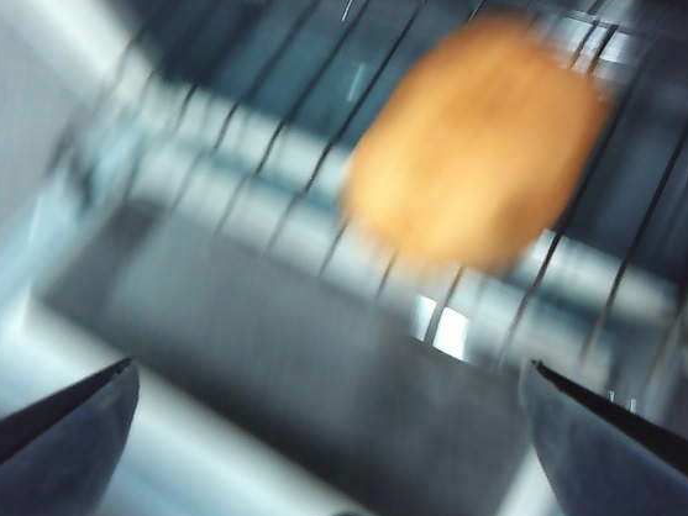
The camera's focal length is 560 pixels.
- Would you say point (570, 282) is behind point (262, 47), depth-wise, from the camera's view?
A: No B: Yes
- A: No
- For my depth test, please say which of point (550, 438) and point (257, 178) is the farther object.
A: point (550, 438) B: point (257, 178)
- B: point (257, 178)
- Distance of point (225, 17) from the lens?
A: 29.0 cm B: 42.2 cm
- A: 29.0 cm
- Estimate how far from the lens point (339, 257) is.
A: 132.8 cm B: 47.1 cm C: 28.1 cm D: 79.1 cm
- C: 28.1 cm
